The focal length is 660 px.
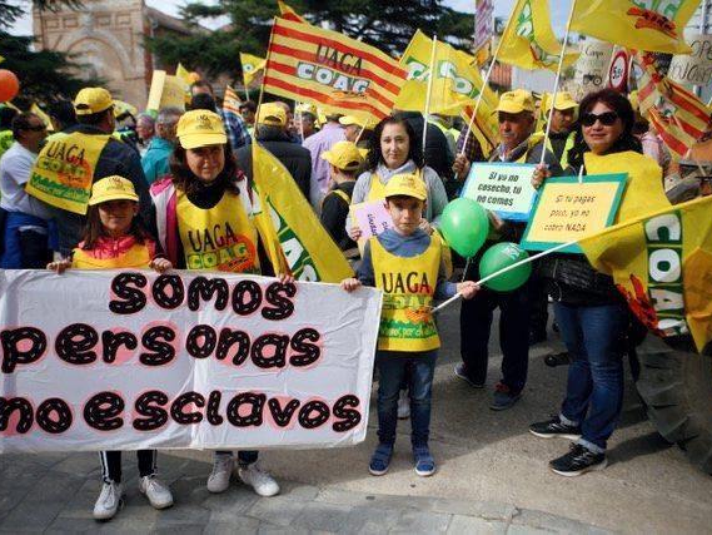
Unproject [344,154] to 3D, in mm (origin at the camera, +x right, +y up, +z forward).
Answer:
(-82, 811, 4769)

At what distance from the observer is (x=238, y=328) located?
3.32m

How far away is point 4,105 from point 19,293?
6.39 m

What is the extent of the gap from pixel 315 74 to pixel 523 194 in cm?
159

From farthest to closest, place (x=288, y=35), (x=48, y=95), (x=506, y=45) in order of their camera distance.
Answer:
(x=48, y=95) > (x=506, y=45) > (x=288, y=35)

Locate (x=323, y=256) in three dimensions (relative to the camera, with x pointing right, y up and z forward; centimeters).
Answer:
(-18, 6, 361)

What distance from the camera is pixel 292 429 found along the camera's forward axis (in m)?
3.38

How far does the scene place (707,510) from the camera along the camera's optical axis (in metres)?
3.23

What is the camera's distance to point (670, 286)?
9.93ft

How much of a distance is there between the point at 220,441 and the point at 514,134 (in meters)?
2.66

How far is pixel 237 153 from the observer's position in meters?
4.93

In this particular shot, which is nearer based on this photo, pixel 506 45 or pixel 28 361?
pixel 28 361

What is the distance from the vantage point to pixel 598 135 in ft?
11.1

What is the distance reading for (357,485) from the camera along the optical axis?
3481 millimetres

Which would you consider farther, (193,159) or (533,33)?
(533,33)

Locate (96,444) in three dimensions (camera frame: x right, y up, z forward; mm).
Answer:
(-1258, -857, 3199)

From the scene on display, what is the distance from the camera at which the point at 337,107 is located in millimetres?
4577

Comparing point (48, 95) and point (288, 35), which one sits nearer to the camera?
point (288, 35)

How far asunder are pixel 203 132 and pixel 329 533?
6.54 ft

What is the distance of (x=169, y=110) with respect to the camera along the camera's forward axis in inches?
227

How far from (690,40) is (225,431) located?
20.0 ft

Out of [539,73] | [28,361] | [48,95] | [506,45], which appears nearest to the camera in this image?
[28,361]

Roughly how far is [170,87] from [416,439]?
680cm
